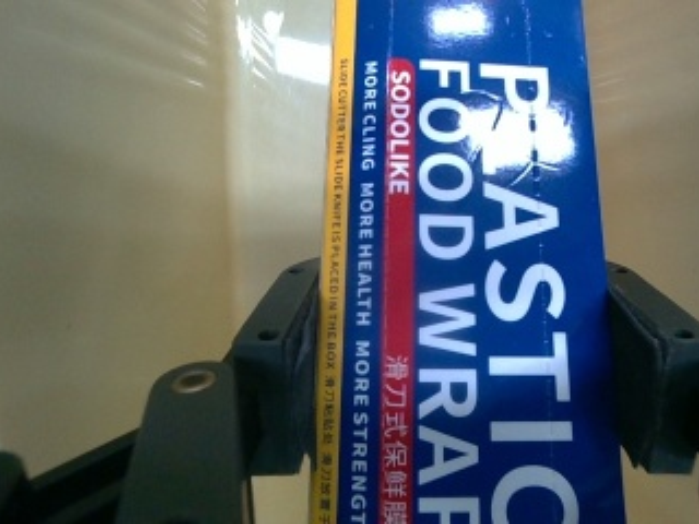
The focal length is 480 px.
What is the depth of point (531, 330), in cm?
8.6
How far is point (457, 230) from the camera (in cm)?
8.9
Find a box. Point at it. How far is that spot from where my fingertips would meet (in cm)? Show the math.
Where the fingertips would meet: at (447, 293), depth ≈ 11.4 cm
Box: at (466, 437), depth ≈ 8.2 cm
Ahead = object depth - fingertip depth = 8.2 - 11.4 = -3.2 cm
Right of the fingertips ≈ 0.1 cm
Down from the fingertips ≈ 2.3 cm
Straight-line distance = sqrt(ahead^2 + right^2 + down^2) = sqrt((-3.2)^2 + 0.1^2 + 2.3^2) = 3.9 cm
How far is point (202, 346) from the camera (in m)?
0.193
